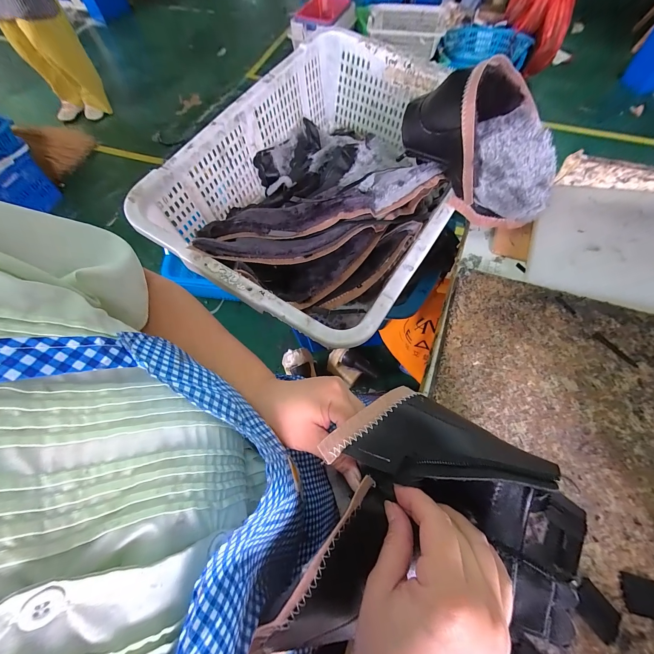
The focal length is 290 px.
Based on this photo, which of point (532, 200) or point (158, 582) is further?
point (532, 200)

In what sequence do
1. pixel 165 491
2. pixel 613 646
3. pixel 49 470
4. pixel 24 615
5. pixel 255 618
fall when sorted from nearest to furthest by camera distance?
pixel 24 615 → pixel 49 470 → pixel 165 491 → pixel 255 618 → pixel 613 646

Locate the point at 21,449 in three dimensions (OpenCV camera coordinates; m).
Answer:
(-0.132, 0.053, 0.125)

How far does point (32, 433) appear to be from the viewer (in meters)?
0.130

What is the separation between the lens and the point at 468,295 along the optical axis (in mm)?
395

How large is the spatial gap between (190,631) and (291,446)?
115mm

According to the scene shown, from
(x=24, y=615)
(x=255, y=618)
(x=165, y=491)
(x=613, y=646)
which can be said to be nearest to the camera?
(x=24, y=615)

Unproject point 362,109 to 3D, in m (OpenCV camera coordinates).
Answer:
(0.079, -0.486, 0.647)

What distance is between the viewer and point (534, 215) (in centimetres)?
44.0

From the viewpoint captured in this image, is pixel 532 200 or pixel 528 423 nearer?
pixel 528 423

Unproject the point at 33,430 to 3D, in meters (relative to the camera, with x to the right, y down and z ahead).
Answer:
(-0.133, 0.047, 0.131)

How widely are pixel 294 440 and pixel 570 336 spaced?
1.203 feet

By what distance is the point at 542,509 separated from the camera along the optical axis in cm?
28.1

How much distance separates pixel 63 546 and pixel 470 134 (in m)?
0.497

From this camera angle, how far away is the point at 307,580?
0.601 ft

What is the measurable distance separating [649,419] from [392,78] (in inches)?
26.71

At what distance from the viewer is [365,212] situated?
1.499ft

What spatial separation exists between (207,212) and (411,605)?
0.575 meters

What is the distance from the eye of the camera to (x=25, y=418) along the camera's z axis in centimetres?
13.1

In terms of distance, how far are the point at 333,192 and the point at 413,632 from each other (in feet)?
1.711

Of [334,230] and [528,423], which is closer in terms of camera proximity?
[528,423]

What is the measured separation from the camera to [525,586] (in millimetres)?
192

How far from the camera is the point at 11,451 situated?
4.83 inches
